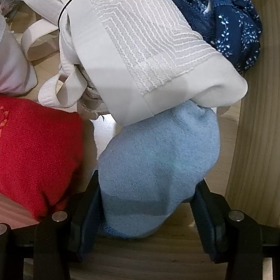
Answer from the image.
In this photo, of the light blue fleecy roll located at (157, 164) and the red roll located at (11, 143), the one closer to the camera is the light blue fleecy roll.
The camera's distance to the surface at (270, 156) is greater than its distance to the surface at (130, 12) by 3.9 centimeters.
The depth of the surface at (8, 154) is 11.5 centimeters.
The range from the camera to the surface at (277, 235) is 6.7 centimeters.
